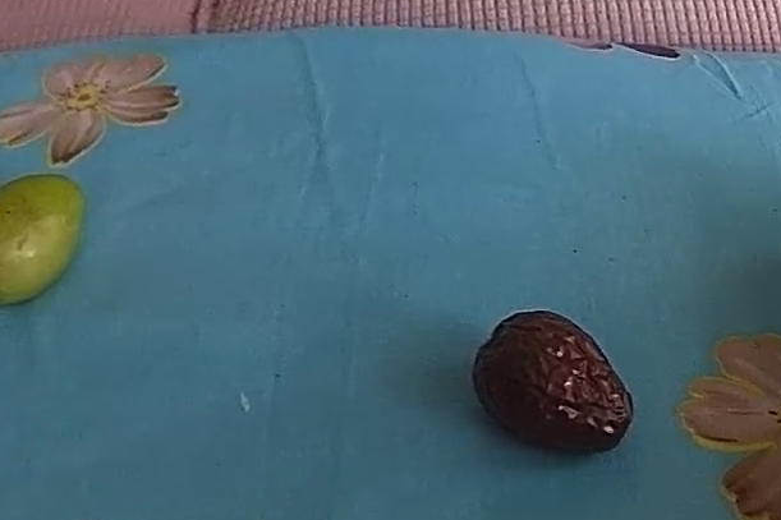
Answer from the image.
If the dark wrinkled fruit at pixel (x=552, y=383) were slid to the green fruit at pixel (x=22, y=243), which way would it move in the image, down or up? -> Up
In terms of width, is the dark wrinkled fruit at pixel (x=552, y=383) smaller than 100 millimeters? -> Yes
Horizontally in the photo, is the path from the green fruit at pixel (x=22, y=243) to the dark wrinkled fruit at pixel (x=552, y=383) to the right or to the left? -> Right
